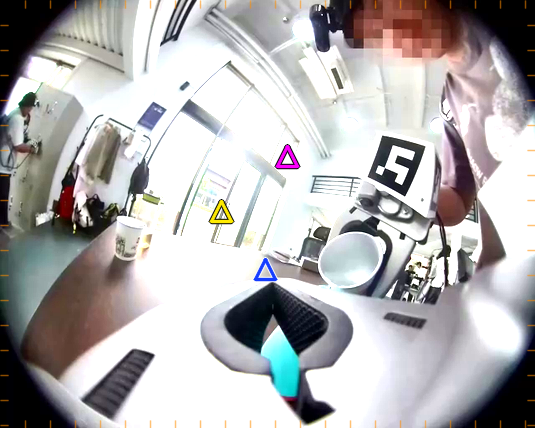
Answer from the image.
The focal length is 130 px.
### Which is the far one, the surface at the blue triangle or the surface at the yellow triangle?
surface at the yellow triangle

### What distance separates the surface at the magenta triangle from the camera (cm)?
412.2

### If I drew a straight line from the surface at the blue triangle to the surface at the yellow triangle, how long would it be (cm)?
252.7

